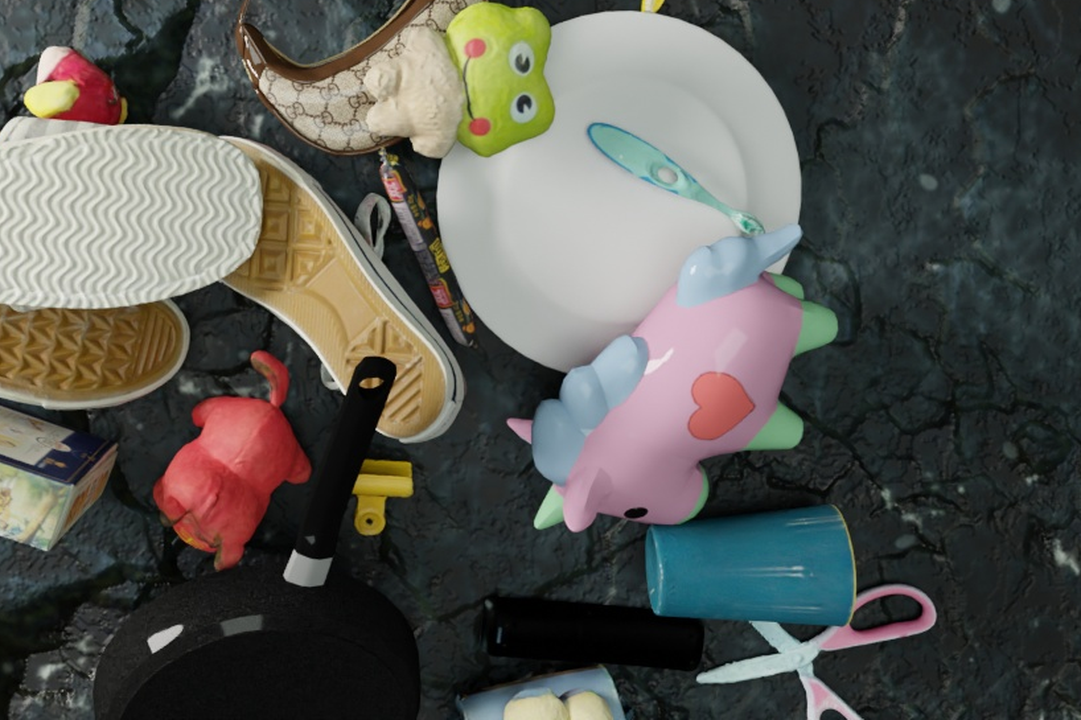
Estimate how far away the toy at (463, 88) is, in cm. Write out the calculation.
Edge pixels: (364, 82), (548, 83)
Physical span parallel to the image plane ~ 10.9 cm
Span in the image = sqrt((548 - 364)**2 + (83 - 82)**2) = 184 px
Focal length ~ 1210 px
Distance = focal length * physical span / span in the image = 1210 * 10.9 / 184 = 71.7 cm
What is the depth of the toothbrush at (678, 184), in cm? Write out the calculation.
Edge pixels: (586, 129), (765, 231)
Physical span parallel to the image plane ~ 13.1 cm
Span in the image = sqrt((765 - 586)**2 + (231 - 129)**2) = 206 px
Distance = focal length * physical span / span in the image = 1210 * 13.1 / 206 = 76.9 cm
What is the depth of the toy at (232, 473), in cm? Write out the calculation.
Edge pixels: (286, 367), (162, 516)
Physical span parallel to the image plane ~ 12.1 cm
Span in the image = sqrt((286 - 162)**2 + (516 - 367)**2) = 194 px
Distance = focal length * physical span / span in the image = 1210 * 12.1 / 194 = 75.5 cm
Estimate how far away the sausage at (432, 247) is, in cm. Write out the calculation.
Edge pixels: (383, 149), (472, 347)
Physical span parallel to the image plane ~ 13.8 cm
Span in the image = sqrt((472 - 383)**2 + (347 - 149)**2) = 217 px
Distance = focal length * physical span / span in the image = 1210 * 13.8 / 217 = 76.9 cm
